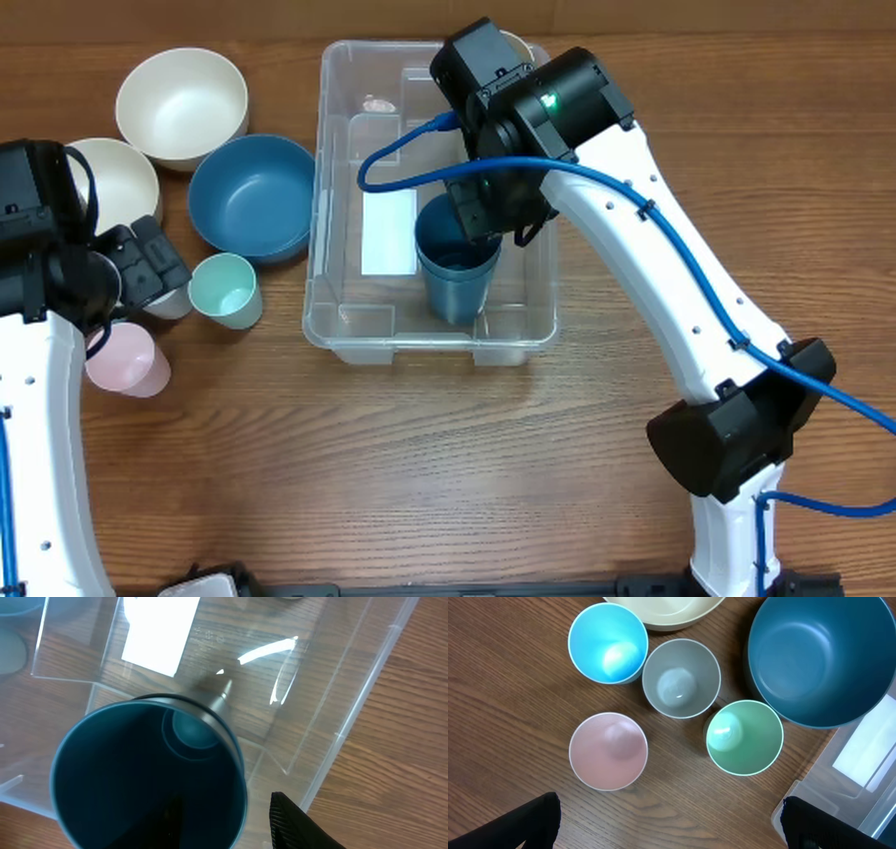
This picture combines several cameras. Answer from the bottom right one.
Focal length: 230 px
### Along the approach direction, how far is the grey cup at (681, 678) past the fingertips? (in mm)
Around 226 mm

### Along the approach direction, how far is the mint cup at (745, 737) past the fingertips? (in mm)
Around 190 mm

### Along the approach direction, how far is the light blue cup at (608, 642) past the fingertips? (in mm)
Around 228 mm

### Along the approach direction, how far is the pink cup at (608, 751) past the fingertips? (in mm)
Around 176 mm

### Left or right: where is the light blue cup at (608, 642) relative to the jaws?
Left

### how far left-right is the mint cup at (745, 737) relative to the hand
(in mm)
Right by 95 mm

